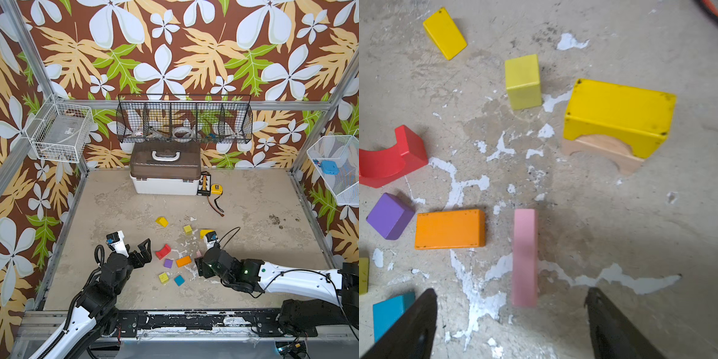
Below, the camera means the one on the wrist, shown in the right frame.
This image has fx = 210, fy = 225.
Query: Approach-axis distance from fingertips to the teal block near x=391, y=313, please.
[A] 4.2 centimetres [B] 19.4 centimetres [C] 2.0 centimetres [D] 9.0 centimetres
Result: A
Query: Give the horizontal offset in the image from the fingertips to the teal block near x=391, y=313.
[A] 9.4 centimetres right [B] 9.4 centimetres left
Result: B
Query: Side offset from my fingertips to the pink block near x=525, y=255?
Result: 1.1 centimetres right
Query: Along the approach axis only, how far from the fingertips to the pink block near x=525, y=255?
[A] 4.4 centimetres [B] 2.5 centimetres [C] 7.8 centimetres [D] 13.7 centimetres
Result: A
